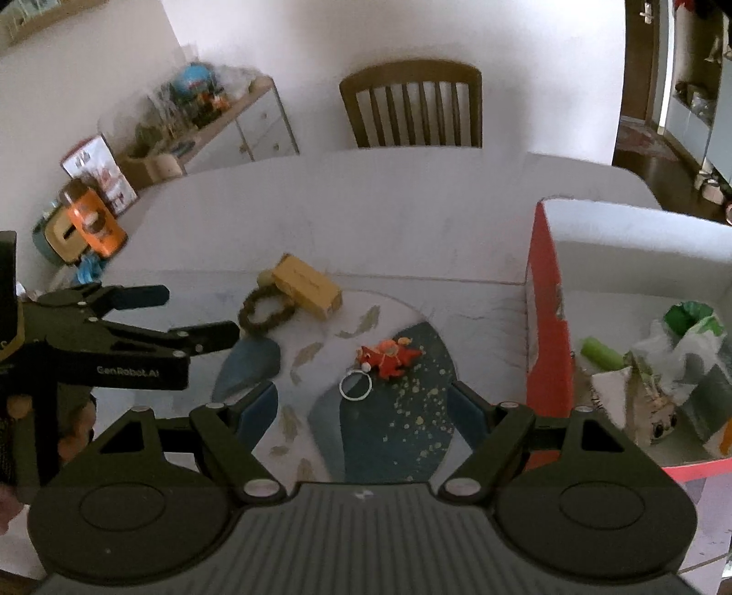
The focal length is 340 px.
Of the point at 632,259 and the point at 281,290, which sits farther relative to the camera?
the point at 281,290

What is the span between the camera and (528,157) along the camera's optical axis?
453 millimetres

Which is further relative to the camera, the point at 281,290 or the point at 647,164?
the point at 647,164

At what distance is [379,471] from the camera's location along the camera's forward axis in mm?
244

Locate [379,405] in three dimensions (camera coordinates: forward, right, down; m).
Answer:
(0.274, 0.007, 0.074)

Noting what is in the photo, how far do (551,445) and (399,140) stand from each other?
1120 millimetres

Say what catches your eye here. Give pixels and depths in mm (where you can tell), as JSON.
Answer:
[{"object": "metal ring", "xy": [356, 386]}, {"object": "scrunchie", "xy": [266, 311], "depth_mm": 352}, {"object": "green tube", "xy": [602, 354], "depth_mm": 241}, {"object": "red open box", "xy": [549, 330], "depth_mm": 204}, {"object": "orange figure keychain", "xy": [389, 359], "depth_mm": 286}]

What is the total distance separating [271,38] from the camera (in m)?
0.825

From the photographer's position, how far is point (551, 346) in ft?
0.642

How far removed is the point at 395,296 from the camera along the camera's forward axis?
334 mm

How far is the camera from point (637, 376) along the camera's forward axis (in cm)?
20.3

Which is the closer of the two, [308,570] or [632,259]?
[308,570]

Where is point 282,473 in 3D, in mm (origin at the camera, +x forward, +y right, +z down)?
(254, -73, 130)

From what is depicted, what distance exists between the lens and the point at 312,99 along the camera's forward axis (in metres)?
1.002

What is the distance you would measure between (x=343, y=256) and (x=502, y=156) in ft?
1.006

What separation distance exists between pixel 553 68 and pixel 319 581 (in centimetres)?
119.7

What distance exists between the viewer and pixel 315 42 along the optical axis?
32.87 inches

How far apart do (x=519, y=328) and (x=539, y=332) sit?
61mm
